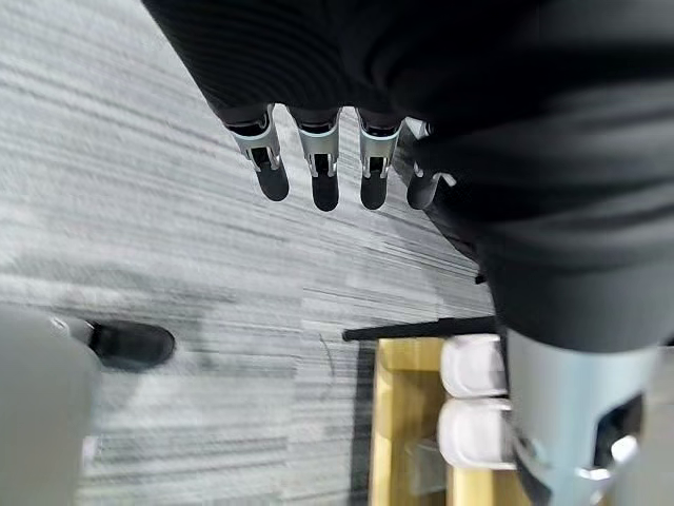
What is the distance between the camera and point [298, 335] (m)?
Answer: About 0.622 m.
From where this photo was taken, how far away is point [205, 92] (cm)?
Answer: Roughly 7.9 cm.
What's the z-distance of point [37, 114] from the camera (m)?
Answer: I'd estimate 0.479 m.
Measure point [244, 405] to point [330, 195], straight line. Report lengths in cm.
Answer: Best guess: 48.9 cm.
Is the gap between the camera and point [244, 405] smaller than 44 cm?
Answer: Nope
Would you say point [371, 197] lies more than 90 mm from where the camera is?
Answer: Yep
